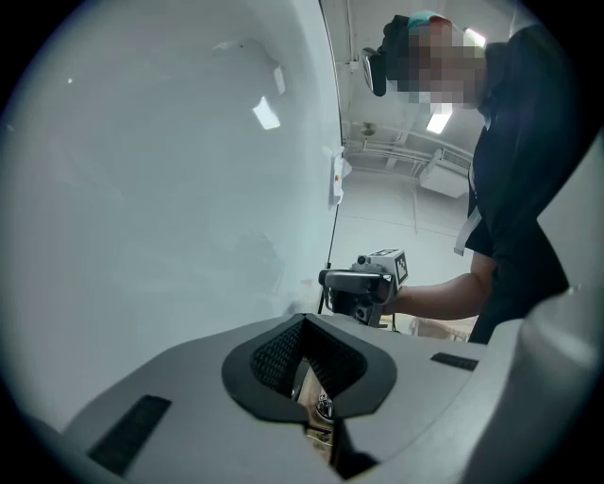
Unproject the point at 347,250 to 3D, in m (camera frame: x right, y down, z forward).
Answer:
(0.712, 0.122, 2.134)

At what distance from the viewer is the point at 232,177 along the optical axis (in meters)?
0.088

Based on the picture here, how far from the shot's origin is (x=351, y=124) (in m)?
1.509

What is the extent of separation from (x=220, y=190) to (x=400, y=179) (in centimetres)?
305.5

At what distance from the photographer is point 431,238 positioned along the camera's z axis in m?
1.897

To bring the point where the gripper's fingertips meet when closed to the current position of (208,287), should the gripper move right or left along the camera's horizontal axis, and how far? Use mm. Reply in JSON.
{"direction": "left", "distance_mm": 70}

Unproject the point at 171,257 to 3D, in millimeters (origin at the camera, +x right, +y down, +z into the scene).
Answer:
(-66, 8, 57)

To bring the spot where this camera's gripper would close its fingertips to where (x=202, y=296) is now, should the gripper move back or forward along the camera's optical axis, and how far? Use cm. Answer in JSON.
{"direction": "back", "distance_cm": 3.2}

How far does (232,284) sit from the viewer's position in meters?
0.106

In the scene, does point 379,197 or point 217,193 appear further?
point 379,197

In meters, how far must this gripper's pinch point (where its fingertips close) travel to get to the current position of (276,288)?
0.094

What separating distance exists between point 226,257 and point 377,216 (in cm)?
247.8

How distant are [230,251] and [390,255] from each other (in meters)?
0.262

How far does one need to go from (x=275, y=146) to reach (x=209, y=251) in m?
0.116

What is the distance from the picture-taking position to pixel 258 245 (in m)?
0.134

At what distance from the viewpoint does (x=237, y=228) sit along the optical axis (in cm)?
10.3

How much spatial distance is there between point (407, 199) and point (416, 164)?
653mm

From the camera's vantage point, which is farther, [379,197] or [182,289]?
[379,197]

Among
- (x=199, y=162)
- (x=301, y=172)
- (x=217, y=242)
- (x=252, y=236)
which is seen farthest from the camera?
(x=301, y=172)

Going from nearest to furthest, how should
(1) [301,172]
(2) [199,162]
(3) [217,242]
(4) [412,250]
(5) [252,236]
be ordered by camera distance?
(2) [199,162], (3) [217,242], (5) [252,236], (1) [301,172], (4) [412,250]

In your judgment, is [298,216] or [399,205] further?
[399,205]

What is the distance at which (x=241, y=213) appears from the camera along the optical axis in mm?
104

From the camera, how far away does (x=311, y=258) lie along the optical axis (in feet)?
1.216

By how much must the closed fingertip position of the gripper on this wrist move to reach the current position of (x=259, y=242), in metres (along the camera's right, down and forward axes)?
(-0.049, -0.053, 0.025)

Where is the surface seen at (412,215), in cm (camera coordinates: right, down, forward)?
(189.0, -46.0, 204.3)

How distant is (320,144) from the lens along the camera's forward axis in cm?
27.2

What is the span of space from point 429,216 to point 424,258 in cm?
77.9
